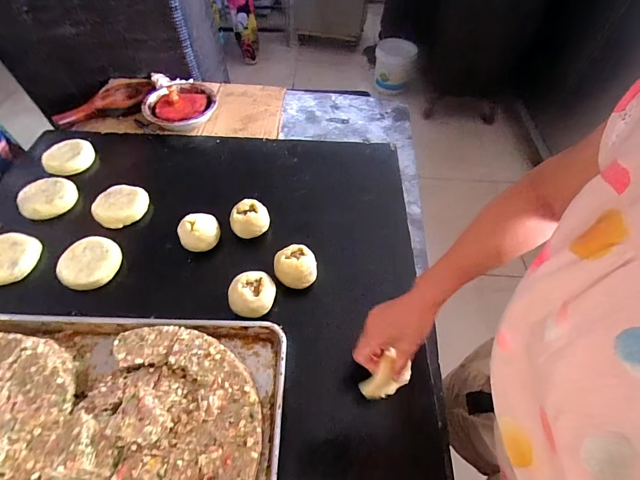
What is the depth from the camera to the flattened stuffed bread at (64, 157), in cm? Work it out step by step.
Edges: (42, 165), (94, 150)
True size across the line of sight ≈ 12.7 cm
Apparent size = √((94 - 42)² + (165 - 150)²) = 54 px
Focal length ≈ 340 px
Distance from the camera = focal length · true size / apparent size = 340 · 12.7 / 54 = 80.0 cm
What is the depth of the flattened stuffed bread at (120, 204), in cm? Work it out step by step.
Edges: (91, 207), (149, 207)
True size across the line of sight ≈ 12.1 cm
Apparent size = 149 - 91 = 58 px
Distance from the camera = focal length · true size / apparent size = 340 · 12.1 / 58 = 70.9 cm
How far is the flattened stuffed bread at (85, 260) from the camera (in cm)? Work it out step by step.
Edges: (56, 263), (121, 263)
True size across the line of sight ≈ 12.0 cm
Apparent size = 121 - 56 = 65 px
Distance from the camera = focal length · true size / apparent size = 340 · 12.0 / 65 = 62.8 cm
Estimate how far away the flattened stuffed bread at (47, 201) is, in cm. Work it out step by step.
Edges: (18, 208), (77, 188)
True size across the line of sight ≈ 13.0 cm
Apparent size = √((77 - 18)² + (208 - 188)²) = 62 px
Distance from the camera = focal length · true size / apparent size = 340 · 13.0 / 62 = 71.3 cm
